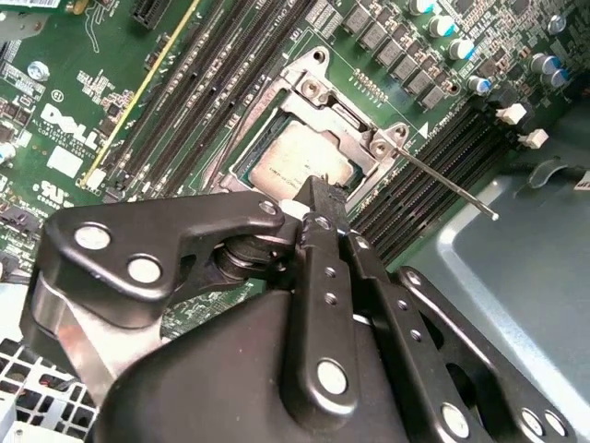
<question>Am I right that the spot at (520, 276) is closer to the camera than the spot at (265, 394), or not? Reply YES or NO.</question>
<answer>NO</answer>
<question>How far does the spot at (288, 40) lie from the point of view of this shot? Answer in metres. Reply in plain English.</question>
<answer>The spot at (288, 40) lies at roughly 0.161m from the camera.</answer>
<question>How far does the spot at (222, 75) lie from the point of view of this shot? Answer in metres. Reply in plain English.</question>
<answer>The spot at (222, 75) appears at a camera distance of 0.164m.</answer>
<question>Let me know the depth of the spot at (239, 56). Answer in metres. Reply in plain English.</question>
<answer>The estimated depth of the spot at (239, 56) from the camera is 0.161m.</answer>
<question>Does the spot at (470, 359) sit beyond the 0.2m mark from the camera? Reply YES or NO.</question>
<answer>NO</answer>
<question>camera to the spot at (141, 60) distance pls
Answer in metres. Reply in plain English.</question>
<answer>The spot at (141, 60) lies at roughly 0.160m from the camera.</answer>
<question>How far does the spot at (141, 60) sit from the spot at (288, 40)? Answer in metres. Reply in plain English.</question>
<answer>The direct distance between the spot at (288, 40) and the spot at (141, 60) works out to 0.066m.</answer>
